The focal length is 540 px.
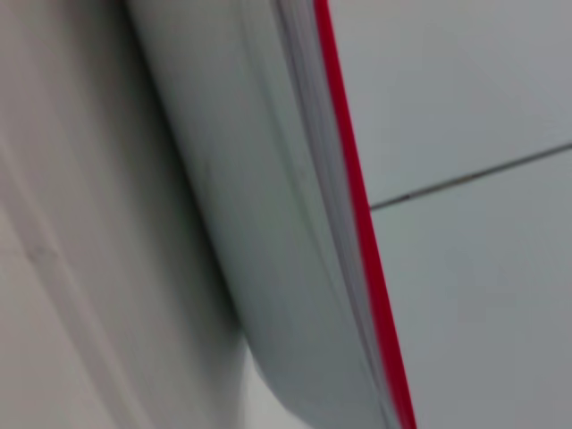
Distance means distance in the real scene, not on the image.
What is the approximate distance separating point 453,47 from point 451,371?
22.8cm

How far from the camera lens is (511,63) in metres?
0.35

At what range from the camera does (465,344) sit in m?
0.40

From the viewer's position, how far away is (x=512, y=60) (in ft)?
1.14

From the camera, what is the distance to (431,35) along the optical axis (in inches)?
13.44

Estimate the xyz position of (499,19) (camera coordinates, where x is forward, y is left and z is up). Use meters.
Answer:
(0.341, -0.129, 0.123)

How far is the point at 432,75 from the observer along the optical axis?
34.8 centimetres

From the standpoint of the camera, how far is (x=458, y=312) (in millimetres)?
388

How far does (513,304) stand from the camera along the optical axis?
1.272 ft

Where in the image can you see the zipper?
[357,214]

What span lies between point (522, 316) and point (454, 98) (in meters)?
0.16

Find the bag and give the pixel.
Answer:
(268,232)

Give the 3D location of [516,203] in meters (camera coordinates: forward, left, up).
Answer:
(0.368, -0.151, 0.008)

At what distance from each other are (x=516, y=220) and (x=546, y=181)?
3.2 centimetres

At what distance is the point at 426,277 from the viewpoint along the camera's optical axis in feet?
1.25

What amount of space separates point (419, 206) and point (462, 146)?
48mm
